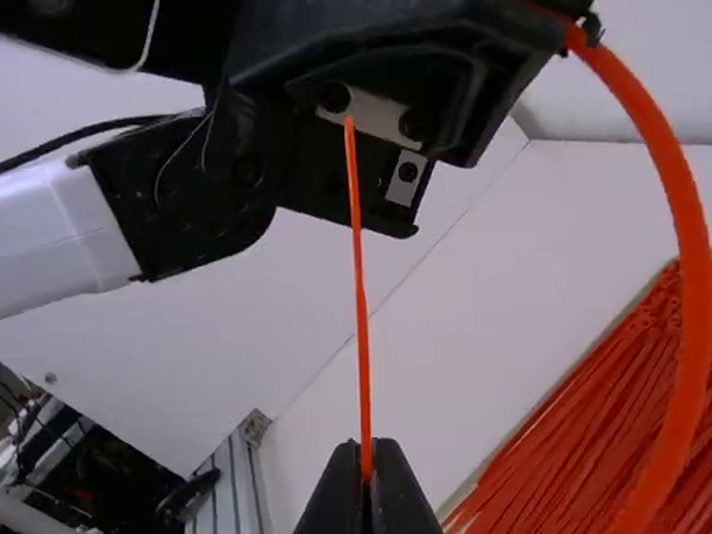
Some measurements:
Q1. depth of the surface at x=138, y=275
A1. That's 21.6 cm.

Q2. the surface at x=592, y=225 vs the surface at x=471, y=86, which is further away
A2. I'd go with the surface at x=592, y=225.

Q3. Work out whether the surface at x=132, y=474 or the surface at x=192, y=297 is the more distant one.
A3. The surface at x=132, y=474 lies farther out.

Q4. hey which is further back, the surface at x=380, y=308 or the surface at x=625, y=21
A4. That would be the surface at x=380, y=308.

